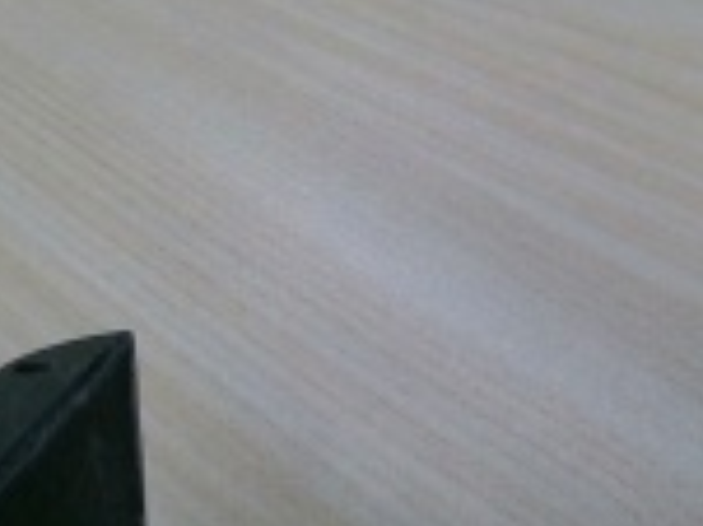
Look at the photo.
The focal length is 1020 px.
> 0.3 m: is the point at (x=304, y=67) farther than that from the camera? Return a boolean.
false
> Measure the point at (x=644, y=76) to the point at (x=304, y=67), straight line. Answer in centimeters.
about 5.7 cm
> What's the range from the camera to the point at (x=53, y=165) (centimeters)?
about 17.2 cm
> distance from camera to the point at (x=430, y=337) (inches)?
about 5.6 in
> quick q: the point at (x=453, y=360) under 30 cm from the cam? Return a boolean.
true
